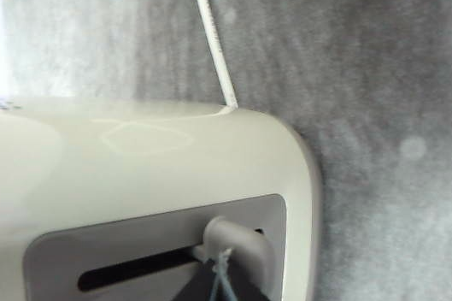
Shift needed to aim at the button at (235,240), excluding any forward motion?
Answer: Right: 2 mm / up: 7 mm.
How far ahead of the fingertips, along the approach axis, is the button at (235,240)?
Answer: 16 mm.
